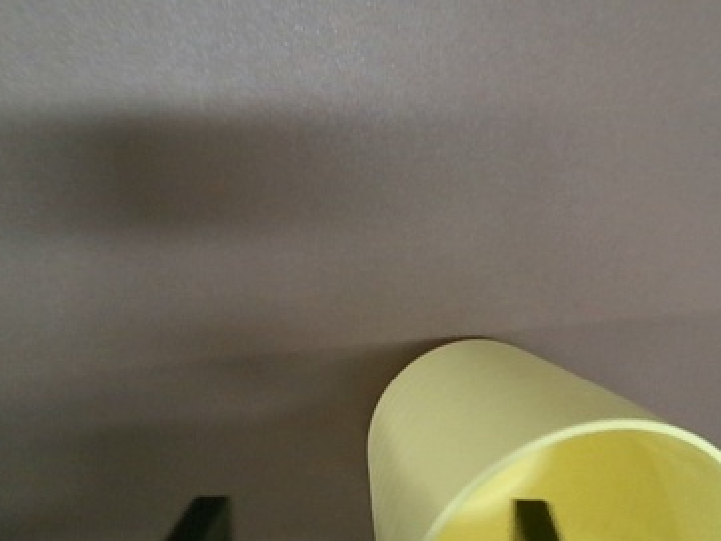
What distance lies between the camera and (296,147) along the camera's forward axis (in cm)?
19.8

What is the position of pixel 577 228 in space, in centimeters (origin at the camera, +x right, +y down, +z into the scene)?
(6.2, -1.2, 21.6)

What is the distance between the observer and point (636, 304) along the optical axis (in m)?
0.225

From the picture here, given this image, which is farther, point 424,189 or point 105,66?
point 424,189

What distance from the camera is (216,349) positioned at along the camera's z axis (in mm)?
207

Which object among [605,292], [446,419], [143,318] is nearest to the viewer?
[446,419]

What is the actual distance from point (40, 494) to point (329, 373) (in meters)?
0.081

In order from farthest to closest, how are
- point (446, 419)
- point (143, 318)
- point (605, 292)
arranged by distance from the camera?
point (605, 292) > point (143, 318) > point (446, 419)

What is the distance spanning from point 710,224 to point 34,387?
0.193 m

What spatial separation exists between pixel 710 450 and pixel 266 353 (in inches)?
4.47

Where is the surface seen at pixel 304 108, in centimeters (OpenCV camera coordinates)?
(-1.4, -4.1, 19.5)

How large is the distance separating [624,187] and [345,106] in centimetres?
8.4

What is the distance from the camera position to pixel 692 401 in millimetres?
237

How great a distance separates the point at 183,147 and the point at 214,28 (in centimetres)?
3.0

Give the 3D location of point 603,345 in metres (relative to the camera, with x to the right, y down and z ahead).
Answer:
(0.073, 0.023, 0.227)

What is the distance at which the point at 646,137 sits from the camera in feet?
0.699

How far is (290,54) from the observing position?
19.2 centimetres

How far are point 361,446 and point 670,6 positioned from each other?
152 millimetres

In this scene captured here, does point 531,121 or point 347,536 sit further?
point 347,536

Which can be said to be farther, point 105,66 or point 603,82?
point 603,82

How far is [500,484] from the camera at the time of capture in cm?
23.1

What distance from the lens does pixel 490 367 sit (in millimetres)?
192

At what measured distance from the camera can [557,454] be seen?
0.221 m
